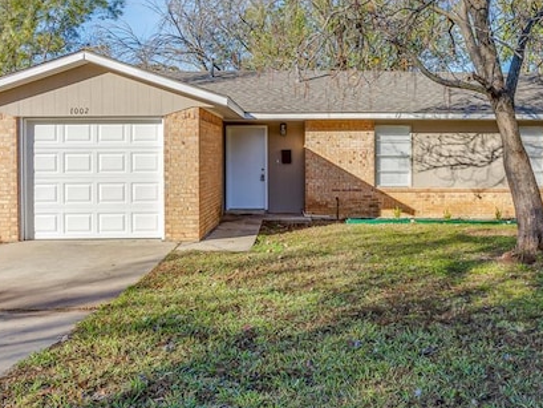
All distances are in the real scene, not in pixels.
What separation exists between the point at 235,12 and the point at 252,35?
1.44 metres

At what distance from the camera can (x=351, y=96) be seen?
1271 centimetres

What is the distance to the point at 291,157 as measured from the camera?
1348 centimetres

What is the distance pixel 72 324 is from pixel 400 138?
9.25 metres

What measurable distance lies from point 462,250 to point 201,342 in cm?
534

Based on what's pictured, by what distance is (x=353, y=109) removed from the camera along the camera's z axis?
1204cm

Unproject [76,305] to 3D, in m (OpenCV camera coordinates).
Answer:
(-2.10, 1.08, 5.81)

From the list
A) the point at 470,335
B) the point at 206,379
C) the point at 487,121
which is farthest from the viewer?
the point at 487,121

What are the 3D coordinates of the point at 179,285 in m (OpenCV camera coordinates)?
(-1.11, 0.97, 6.45)

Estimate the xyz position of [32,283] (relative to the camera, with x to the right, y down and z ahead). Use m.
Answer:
(-2.98, 0.98, 6.73)

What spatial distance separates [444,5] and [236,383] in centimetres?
593

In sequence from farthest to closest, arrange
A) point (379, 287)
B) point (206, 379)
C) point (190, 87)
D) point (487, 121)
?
point (487, 121)
point (190, 87)
point (379, 287)
point (206, 379)

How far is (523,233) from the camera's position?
742 centimetres

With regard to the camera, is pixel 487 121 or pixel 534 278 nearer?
pixel 534 278

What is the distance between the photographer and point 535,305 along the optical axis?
5.36 metres

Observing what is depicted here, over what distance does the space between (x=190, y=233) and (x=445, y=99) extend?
23.9 ft

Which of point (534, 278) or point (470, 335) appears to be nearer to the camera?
point (470, 335)

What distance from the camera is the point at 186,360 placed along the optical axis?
13.5 ft

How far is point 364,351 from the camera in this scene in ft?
13.8

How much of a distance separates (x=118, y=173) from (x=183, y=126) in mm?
1497

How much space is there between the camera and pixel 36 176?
9.61 m

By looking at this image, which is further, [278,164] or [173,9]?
[173,9]

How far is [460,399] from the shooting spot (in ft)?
11.2
